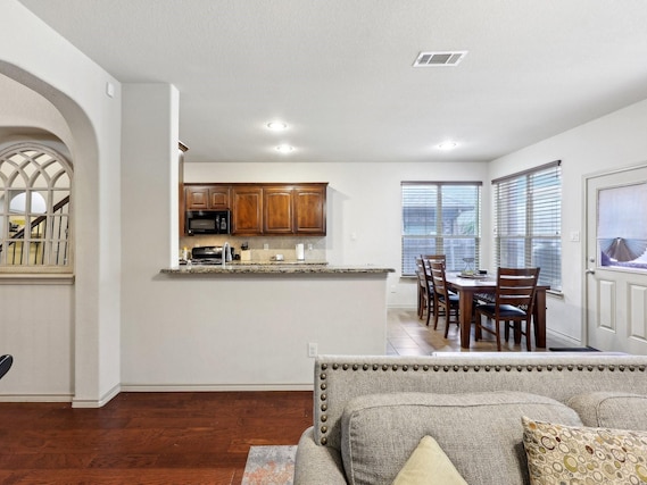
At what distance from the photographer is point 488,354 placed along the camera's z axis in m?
1.47

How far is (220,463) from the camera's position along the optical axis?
2.11 meters

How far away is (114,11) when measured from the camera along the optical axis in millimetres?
2122

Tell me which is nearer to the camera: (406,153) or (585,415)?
(585,415)

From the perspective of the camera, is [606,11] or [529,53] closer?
[606,11]

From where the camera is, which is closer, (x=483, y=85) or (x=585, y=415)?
(x=585, y=415)

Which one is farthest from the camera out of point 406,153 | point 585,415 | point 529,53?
point 406,153

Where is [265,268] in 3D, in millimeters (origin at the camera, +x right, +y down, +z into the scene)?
(-482, 216, 3142)

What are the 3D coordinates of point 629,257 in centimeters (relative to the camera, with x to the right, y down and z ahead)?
(301, 15, 390)

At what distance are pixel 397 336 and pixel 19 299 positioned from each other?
155 inches

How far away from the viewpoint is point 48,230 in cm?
298

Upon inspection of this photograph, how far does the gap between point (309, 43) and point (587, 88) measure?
2.48 m

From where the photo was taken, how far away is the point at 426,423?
1083 mm

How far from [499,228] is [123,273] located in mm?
5710

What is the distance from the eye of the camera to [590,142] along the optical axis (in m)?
4.37

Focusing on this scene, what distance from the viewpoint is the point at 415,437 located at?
106 cm

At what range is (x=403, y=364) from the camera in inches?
51.0

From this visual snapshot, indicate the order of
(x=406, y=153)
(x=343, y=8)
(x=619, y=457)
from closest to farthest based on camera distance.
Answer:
(x=619, y=457), (x=343, y=8), (x=406, y=153)

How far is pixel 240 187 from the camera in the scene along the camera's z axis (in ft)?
20.0

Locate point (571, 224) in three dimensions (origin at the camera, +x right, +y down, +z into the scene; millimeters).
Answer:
(2968, -218, 4711)

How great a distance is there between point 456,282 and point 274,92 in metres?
2.96

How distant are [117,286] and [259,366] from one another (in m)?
1.31

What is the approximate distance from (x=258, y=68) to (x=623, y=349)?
4.35 metres
